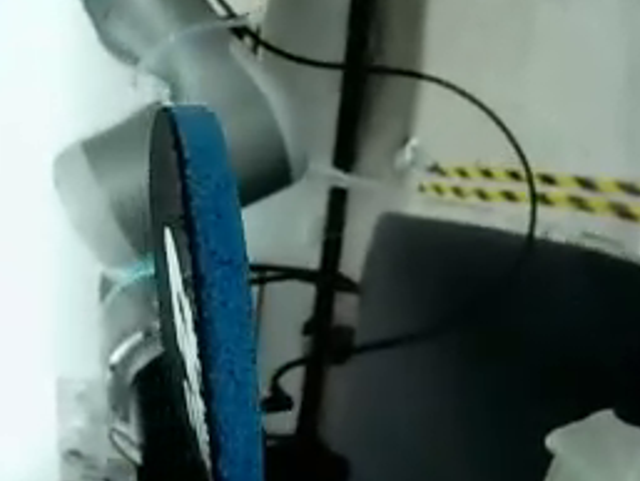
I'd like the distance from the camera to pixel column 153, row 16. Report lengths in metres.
0.364

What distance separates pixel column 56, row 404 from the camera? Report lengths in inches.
113.8

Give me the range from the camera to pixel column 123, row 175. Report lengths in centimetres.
31.8

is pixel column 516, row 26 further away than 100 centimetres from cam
Yes

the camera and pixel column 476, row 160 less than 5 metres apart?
Yes

